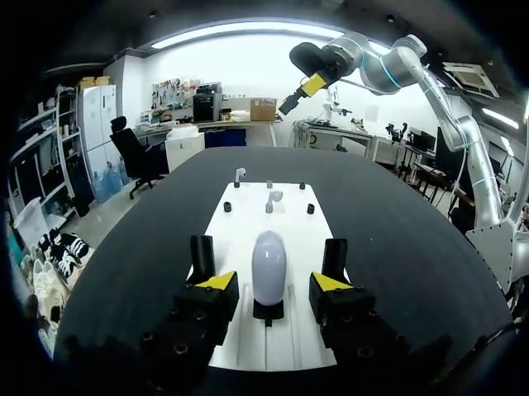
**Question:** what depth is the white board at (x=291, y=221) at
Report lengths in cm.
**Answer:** 23.4

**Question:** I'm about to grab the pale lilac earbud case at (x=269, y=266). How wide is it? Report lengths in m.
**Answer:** 0.022

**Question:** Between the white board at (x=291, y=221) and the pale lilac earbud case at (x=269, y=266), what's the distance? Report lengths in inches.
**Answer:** 5.2

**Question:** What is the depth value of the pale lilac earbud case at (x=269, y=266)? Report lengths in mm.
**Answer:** 105

